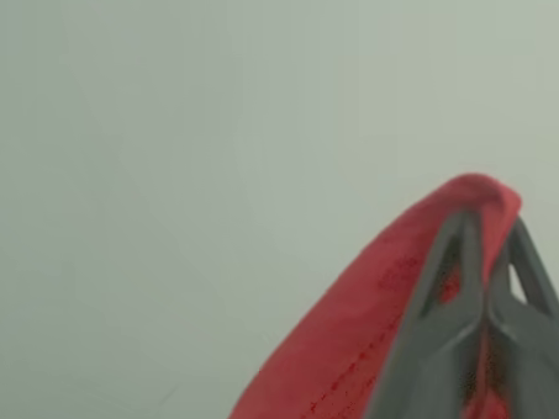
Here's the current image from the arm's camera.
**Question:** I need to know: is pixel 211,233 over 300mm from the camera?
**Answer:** Yes.

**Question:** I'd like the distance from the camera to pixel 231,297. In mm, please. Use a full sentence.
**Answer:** Along the camera's viewing axis, pixel 231,297 is 552mm out.

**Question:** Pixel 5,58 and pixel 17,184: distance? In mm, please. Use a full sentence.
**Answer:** From pixel 5,58 to pixel 17,184 it is 86mm.

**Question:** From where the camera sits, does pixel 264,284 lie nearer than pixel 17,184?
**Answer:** No.

